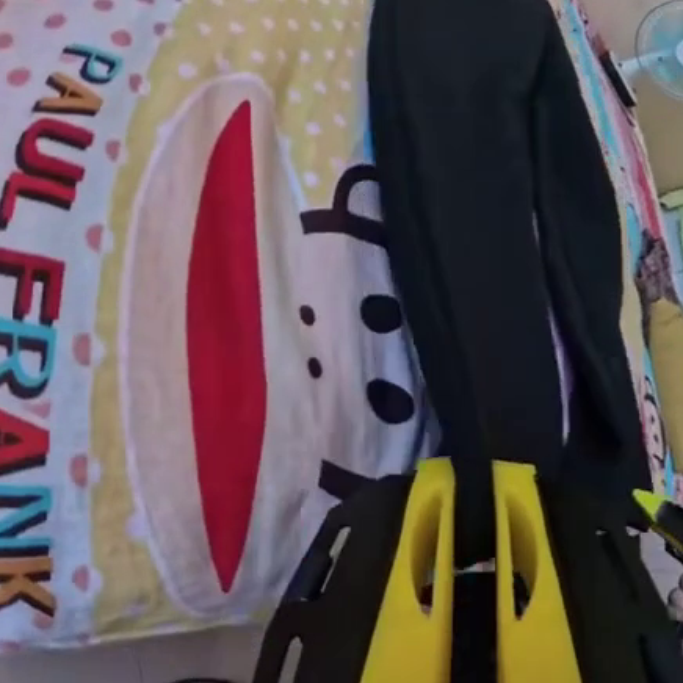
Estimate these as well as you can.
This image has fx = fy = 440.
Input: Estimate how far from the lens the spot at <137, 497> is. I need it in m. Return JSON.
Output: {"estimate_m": 0.139}
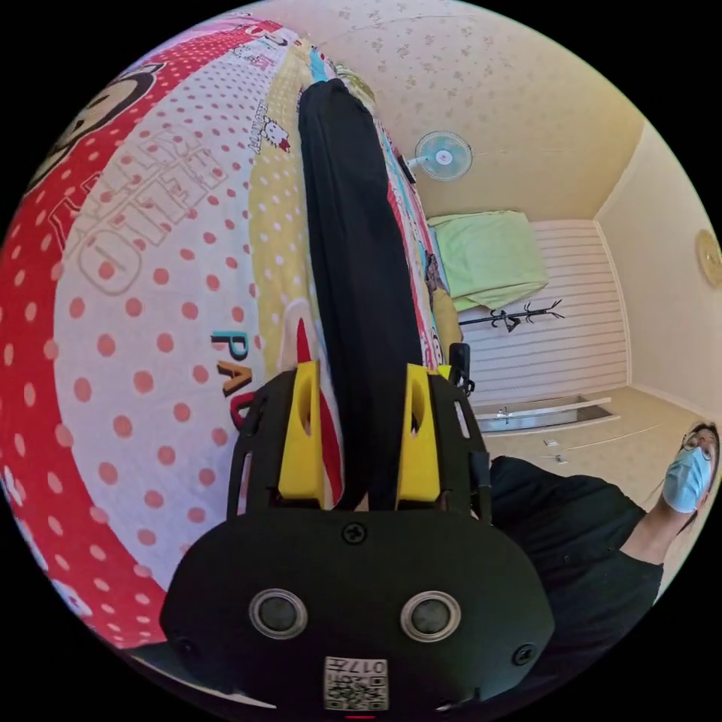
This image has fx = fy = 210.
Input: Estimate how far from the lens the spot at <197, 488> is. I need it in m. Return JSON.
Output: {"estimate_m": 0.075}
